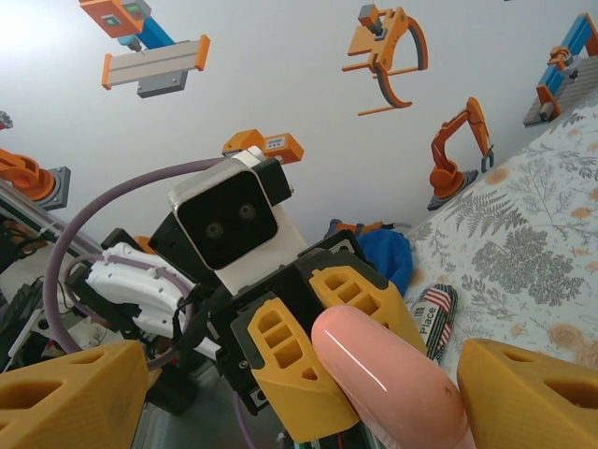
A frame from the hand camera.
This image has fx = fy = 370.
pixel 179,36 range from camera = 58.3 cm
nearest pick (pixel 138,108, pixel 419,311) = pixel 419,311
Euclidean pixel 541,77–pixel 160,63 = 69.3 cm
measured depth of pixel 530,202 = 56.9 cm
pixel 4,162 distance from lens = 61.6 cm
